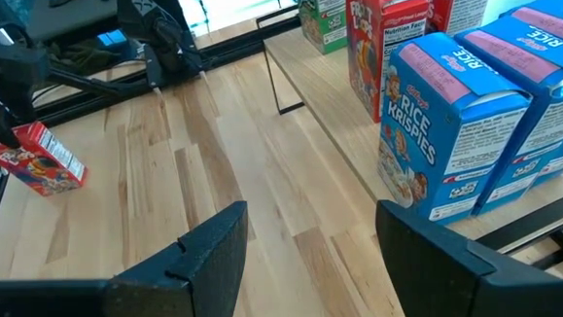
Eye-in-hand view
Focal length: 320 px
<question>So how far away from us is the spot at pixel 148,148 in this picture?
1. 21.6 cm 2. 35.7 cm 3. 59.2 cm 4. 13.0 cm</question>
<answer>3. 59.2 cm</answer>
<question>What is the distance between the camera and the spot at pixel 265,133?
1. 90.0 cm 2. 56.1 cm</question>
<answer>2. 56.1 cm</answer>
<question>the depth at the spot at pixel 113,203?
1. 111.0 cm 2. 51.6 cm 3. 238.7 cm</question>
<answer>2. 51.6 cm</answer>
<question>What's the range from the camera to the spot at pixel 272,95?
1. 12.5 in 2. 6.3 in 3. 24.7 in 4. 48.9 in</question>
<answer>3. 24.7 in</answer>
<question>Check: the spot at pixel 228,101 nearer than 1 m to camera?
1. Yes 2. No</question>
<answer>1. Yes</answer>
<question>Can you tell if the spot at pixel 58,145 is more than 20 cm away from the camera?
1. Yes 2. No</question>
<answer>1. Yes</answer>
